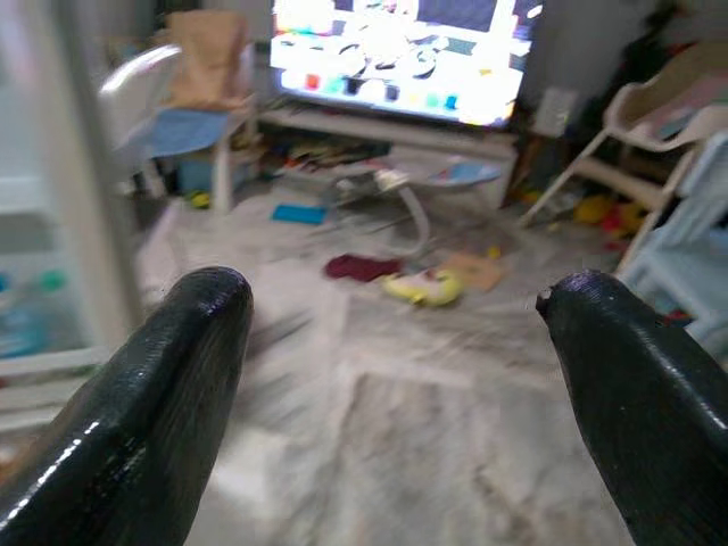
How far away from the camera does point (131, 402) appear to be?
60 mm

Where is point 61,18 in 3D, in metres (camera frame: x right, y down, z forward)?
(-0.301, -0.247, 0.453)

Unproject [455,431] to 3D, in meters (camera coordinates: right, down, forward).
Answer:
(0.207, 0.375, 1.043)

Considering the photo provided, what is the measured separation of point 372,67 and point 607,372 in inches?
81.47

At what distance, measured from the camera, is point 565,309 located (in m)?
0.094

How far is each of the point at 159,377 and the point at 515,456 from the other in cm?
108.8

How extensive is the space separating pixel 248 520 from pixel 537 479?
595 millimetres

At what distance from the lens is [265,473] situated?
2.987ft

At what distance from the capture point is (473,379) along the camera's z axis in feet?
3.891

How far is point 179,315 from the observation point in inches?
2.94

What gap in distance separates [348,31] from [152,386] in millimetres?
2082

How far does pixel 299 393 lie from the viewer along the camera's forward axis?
3.545 ft

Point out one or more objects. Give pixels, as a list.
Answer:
- lit TV [399,50]

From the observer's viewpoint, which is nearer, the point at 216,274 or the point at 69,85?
the point at 216,274

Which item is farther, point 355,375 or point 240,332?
point 355,375

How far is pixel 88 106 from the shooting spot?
492 mm

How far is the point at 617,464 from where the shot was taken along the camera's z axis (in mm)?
77

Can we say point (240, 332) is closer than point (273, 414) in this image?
Yes
